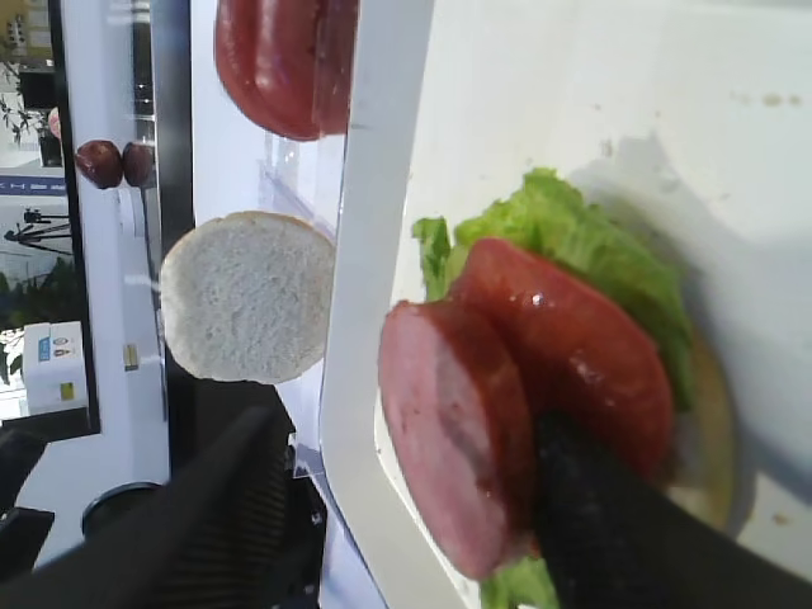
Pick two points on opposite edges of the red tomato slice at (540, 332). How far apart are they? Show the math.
Physical size ≈ 5.3 cm
Edge pixels: (457, 280), (672, 417)
Size in pixels = √((672 - 457)² + (417 - 280)²) = 255 px
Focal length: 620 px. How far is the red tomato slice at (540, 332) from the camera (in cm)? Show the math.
Depth = focal length × physical size / size in pixels = 620 × 5.3 / 255 = 12.9 cm
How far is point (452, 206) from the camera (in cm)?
21.6
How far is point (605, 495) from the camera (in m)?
0.08
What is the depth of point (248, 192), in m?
0.47
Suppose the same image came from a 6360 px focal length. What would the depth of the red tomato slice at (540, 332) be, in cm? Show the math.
Depth = focal length × physical size / size in pixels = 6360 × 5.3 / 255 = 132.2 cm
